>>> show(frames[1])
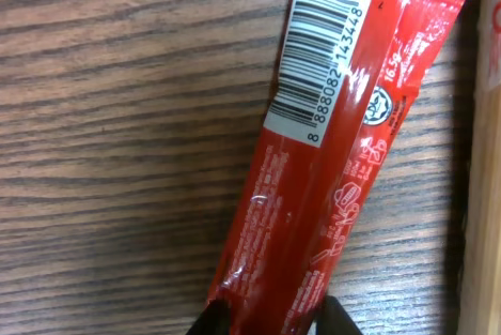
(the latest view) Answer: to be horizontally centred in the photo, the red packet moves left.
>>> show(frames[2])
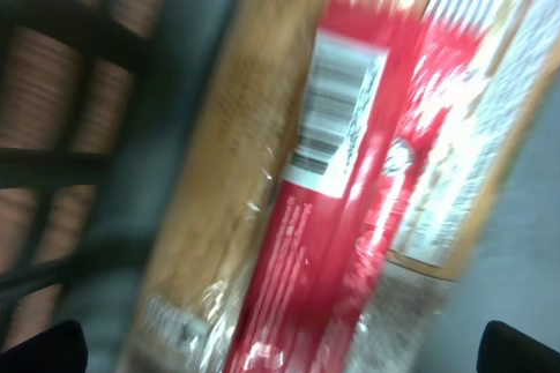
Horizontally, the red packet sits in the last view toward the right.
